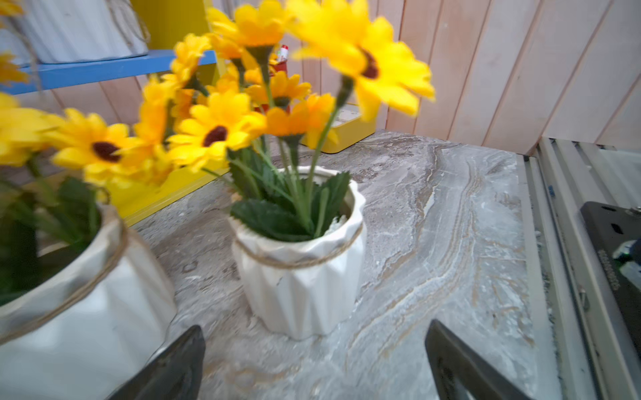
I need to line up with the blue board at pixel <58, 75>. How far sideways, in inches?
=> 7.8 inches left
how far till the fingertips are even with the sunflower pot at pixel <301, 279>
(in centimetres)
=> about 2.9 centimetres
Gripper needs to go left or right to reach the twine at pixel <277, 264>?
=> left
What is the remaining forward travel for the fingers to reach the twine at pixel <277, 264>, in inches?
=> about 1.2 inches
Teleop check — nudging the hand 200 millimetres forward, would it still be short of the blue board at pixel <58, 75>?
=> no
